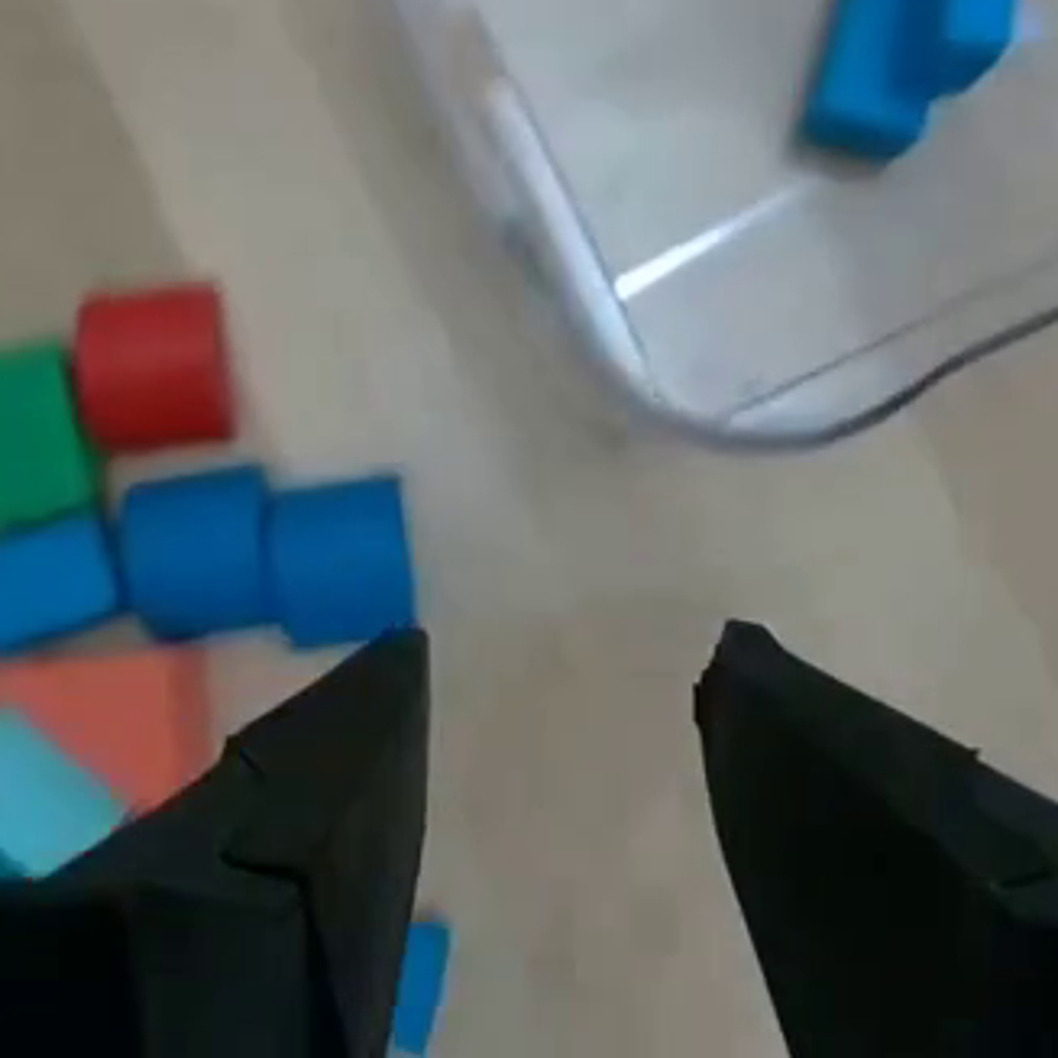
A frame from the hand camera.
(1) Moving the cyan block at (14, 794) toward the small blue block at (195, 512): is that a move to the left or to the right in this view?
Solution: right
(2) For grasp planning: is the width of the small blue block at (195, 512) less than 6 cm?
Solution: yes
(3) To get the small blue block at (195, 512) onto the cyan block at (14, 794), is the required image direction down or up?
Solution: down
